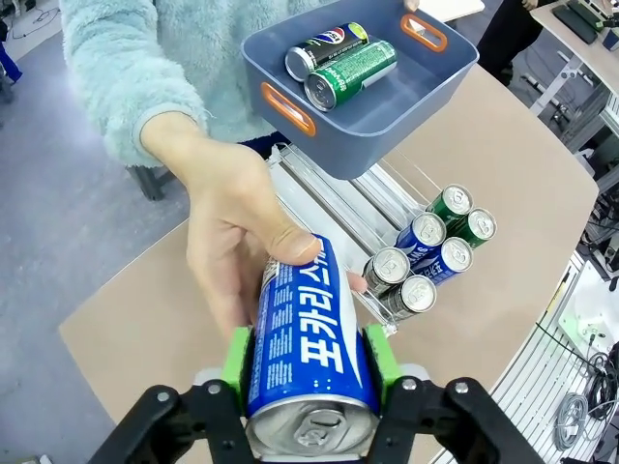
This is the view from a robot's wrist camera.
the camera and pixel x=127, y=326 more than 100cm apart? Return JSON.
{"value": false}
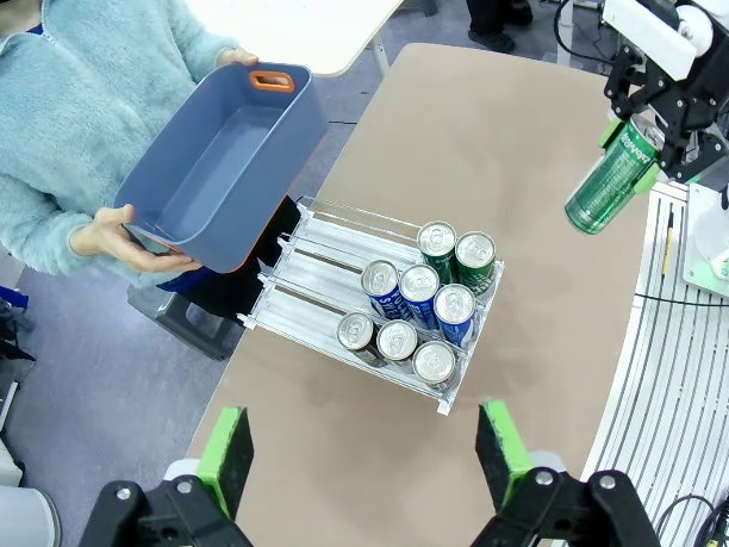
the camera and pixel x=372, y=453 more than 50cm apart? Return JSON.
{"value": true}
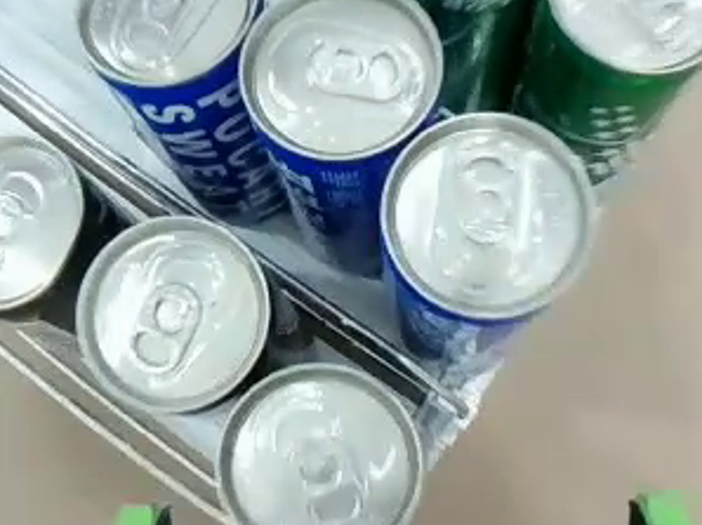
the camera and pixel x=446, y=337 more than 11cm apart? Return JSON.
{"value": true}
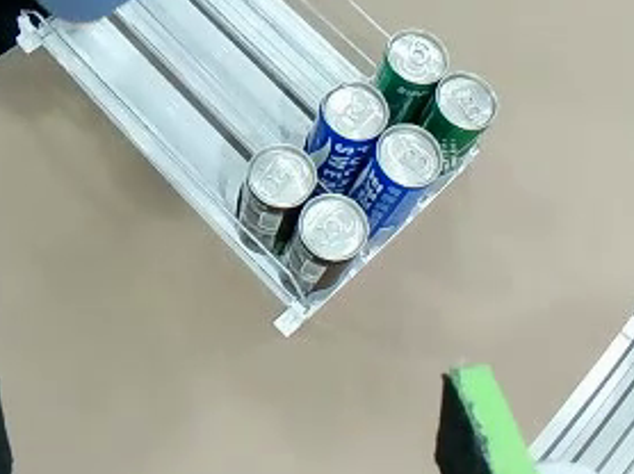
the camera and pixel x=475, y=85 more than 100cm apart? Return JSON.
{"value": false}
